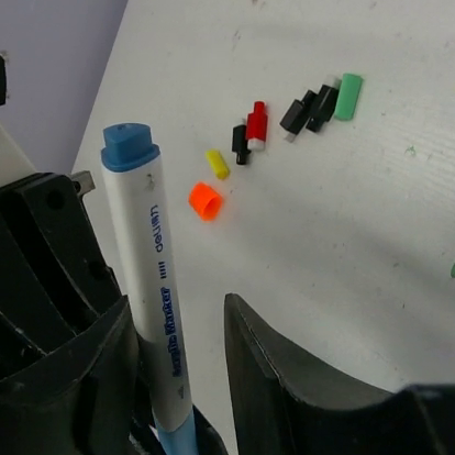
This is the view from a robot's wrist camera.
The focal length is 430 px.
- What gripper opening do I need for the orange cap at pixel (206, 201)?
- 3.2cm
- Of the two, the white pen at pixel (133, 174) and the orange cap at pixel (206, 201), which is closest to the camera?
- The white pen
